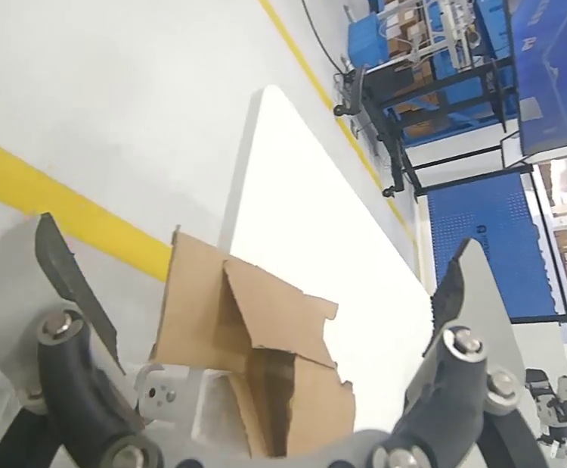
1. For this photo, is pixel 376,74 or pixel 453,213 closer to the camera?
a: pixel 376,74 b: pixel 453,213
a
2. Measure how far pixel 422,171 and pixel 468,43 are from each other.
a: 2.4 feet b: 4.9 feet c: 0.6 feet d: 1.2 feet
b
3. Find out if pixel 50,257 is farther than 0.4 feet from the camera
a: Yes b: No
b
4. Okay, pixel 422,171 versus pixel 468,43: which one's closer to the camera?
a: pixel 422,171 b: pixel 468,43
b
5. Depth-wise, which is further back, pixel 118,72 or pixel 459,396?
a: pixel 459,396 b: pixel 118,72
b
6. How far apart, point to point, are pixel 459,396 and pixel 453,213?
a: 13.6 feet b: 29.8 feet
a
